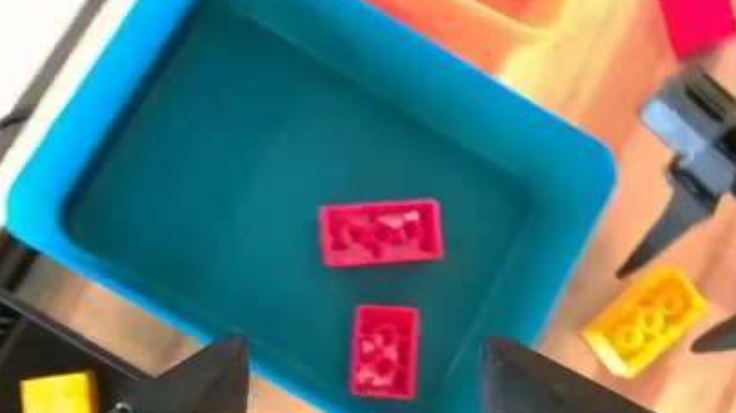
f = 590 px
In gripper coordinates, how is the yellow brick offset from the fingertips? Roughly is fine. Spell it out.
Fifteen centimetres left / twelve centimetres down / sixteen centimetres forward.
